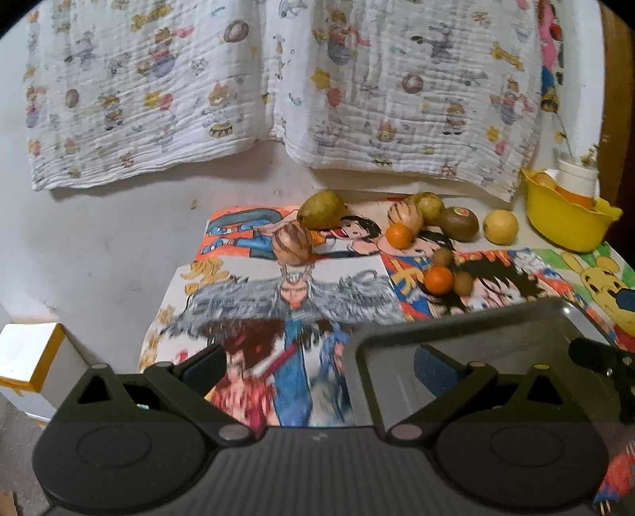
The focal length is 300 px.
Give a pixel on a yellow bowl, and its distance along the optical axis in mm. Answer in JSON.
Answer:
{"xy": [564, 222], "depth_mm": 357}

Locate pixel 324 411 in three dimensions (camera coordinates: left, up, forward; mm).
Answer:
(-3, -103, 205)

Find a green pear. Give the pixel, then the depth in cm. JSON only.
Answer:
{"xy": [320, 208], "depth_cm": 40.8}

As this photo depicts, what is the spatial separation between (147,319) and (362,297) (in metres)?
0.541

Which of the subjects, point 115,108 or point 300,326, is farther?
point 115,108

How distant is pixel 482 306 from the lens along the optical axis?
0.959 ft

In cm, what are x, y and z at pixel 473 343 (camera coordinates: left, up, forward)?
(-14.7, -6.6, 25.0)

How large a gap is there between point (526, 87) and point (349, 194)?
38.3cm

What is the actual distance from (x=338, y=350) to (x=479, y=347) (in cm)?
13.6

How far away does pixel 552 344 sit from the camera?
0.235m

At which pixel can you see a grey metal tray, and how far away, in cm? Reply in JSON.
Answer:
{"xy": [468, 330], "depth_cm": 26.0}

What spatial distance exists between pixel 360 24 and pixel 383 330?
0.403 meters

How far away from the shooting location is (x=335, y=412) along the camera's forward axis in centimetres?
20.4

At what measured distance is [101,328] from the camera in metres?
0.610

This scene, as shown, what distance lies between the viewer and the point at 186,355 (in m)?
0.228

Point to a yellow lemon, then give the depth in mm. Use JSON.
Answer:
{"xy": [501, 226], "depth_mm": 382}

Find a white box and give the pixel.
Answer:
[28,357]

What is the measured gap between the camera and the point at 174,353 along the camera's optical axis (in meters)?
0.227

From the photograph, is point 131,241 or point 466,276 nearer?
point 466,276

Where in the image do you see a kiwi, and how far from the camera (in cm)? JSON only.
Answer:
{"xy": [458, 223], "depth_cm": 38.9}

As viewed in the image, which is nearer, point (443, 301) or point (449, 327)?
point (449, 327)

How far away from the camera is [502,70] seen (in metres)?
0.324

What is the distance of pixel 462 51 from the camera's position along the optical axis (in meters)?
0.319
